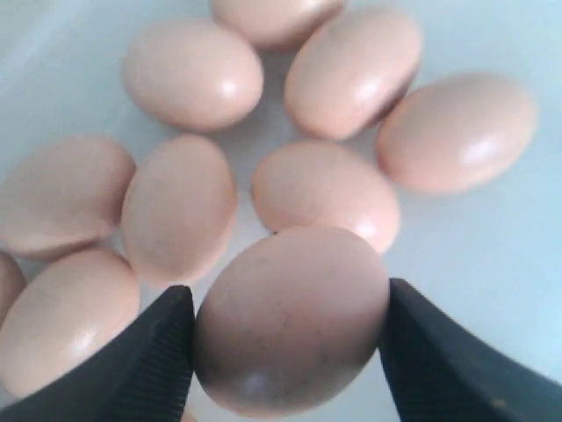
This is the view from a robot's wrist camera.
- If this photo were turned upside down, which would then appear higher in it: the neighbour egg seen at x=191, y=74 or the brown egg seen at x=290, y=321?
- the brown egg
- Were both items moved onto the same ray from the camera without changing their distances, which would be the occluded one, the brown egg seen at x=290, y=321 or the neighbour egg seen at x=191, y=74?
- the neighbour egg
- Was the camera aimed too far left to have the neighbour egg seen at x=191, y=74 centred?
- no
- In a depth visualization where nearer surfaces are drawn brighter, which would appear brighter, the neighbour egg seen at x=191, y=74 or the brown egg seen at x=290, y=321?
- the brown egg
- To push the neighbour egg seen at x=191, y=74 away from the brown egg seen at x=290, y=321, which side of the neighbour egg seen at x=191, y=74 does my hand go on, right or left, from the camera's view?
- right
